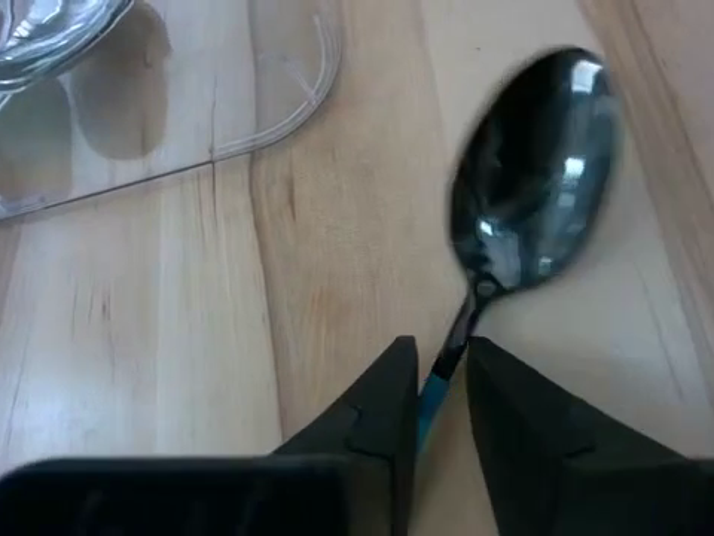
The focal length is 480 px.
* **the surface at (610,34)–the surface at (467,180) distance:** 0.052 meters
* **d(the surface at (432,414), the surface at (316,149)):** 0.074 meters
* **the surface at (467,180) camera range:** 0.106 meters
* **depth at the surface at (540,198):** 0.096 meters
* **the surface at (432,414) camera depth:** 0.100 meters
